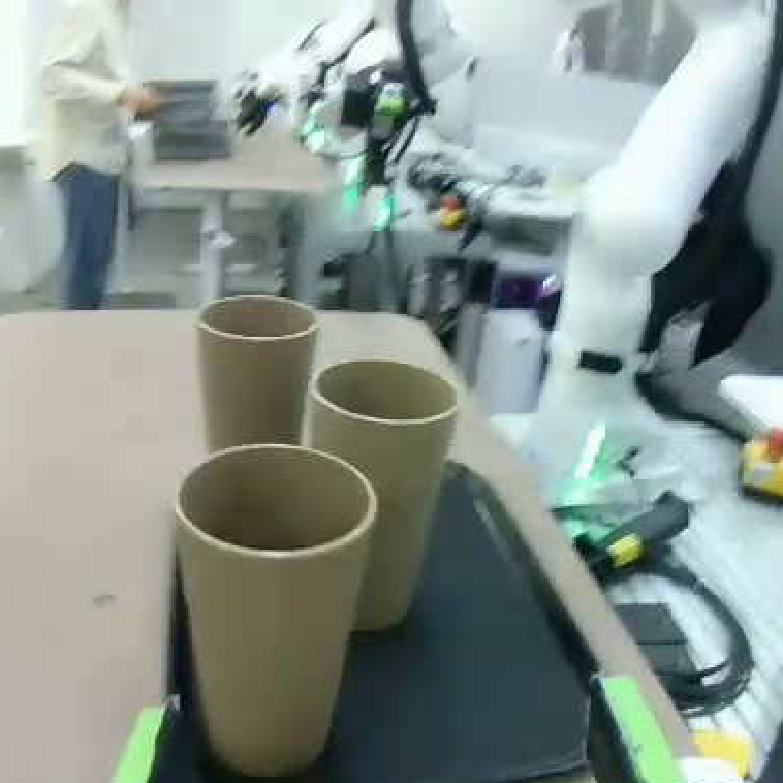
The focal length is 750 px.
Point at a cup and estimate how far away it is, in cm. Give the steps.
Pixel: (275, 519)
Opposite edges: (185, 593), (353, 627)
Span in the image = √((353 - 185)² + (627 - 593)²) = 171 px
Actual span ≈ 7.5 cm
Distance from the camera = focal length × actual span / span in the image = 750 × 7.5 / 171 = 32.9 cm
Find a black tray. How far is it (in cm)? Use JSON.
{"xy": [463, 699], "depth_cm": 42.9}
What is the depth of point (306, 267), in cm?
239.5
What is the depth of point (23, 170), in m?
3.267
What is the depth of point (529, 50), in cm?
437.8
